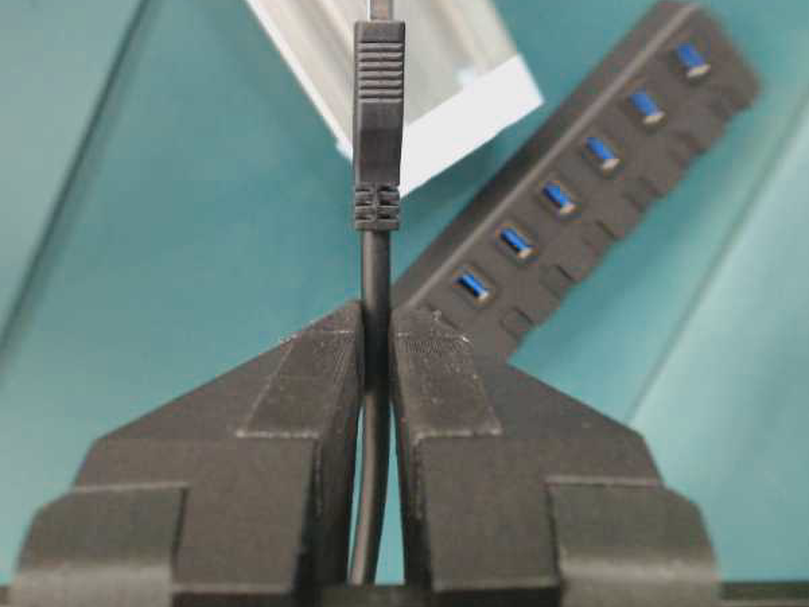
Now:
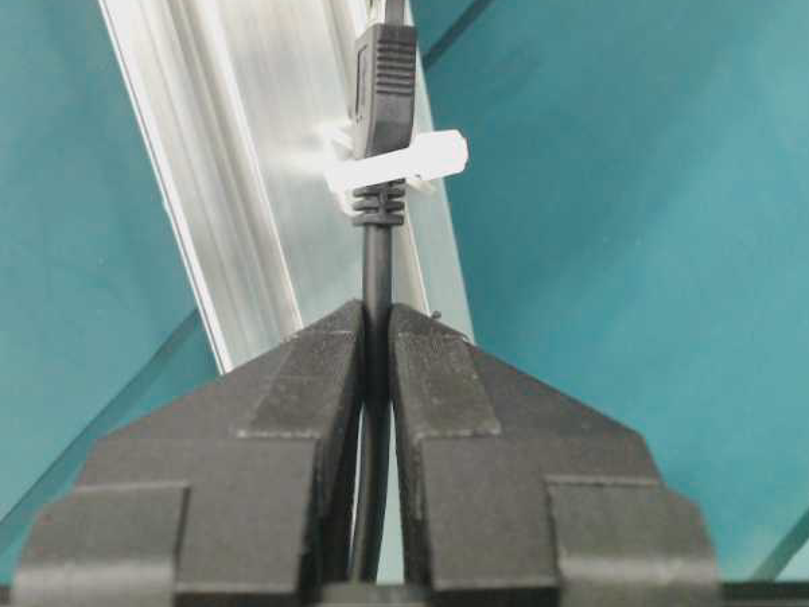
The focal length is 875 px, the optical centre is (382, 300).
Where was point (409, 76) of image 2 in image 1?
moved
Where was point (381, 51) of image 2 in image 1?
moved
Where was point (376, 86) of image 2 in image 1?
moved
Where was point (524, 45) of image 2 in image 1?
out of view
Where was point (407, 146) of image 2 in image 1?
moved
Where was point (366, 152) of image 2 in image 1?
moved
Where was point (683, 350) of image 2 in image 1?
out of view
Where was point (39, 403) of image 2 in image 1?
[71, 7]
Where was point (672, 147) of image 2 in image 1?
out of view
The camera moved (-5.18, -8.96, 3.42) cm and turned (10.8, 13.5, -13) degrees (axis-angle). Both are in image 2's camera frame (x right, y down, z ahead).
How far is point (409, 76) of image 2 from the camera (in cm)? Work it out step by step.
Match in image 1: it moved, so can't triangulate
Depth by eye ≈ 14.9 cm
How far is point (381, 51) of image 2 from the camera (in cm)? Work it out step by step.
Match in image 1: it moved, so can't triangulate
Depth by eye ≈ 14.7 cm
